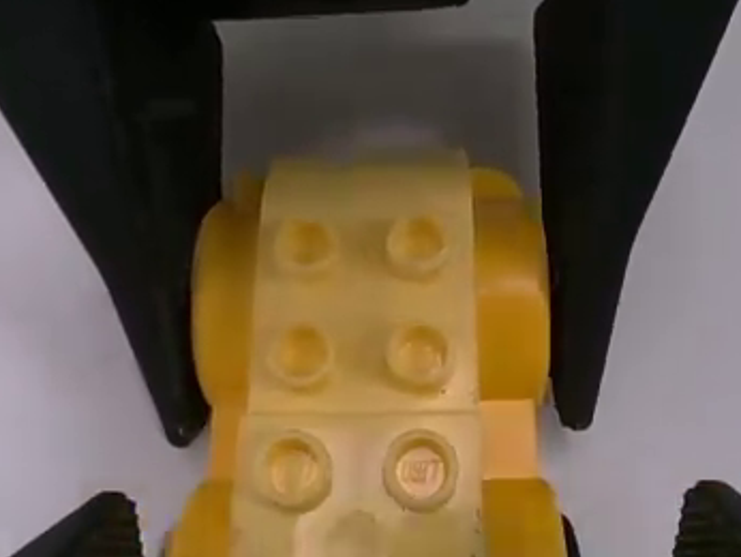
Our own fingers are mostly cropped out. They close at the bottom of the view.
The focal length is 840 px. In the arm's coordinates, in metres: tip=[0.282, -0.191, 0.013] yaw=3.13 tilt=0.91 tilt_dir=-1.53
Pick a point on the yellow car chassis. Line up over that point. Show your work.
Yellow car chassis: at (510, 448)
Where the gripper would land: (414, 539)
Error right in the picture: about 0.013 m
Error up in the picture: about 0.014 m
Picture right, in the arm's axes = (cos(yaw), sin(yaw)) = (cos(3.13), sin(3.13)) = (-1.000, 0.012)
Picture up, in the arm's axes = (-sin(yaw), cos(yaw)) = (-0.012, -1.000)
Move = error right * picture right + error up * picture up = 0.013 * (-1.000, 0.012) + 0.014 * (-0.012, -1.000) = (-0.013, -0.014) m
Goal = tip + move = (0.282, -0.191) + (-0.013, -0.014) = (0.269, -0.205) m
Length of the move = sqrt((-0.013)^2 + (-0.014)^2) = 0.019 m
Lined up before moving (within 0.02 m)? 0.019 < 0.02, so yes
